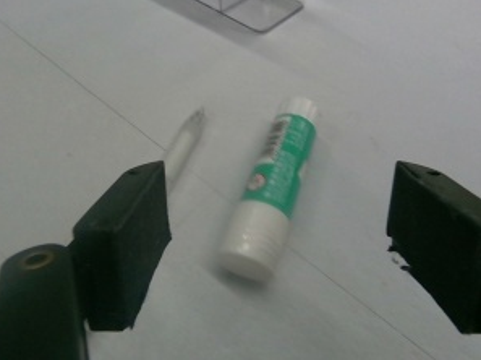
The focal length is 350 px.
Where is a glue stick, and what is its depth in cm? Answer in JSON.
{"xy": [253, 242], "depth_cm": 14.4}
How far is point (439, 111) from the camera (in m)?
0.223
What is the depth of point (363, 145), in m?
0.206
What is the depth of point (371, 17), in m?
0.283
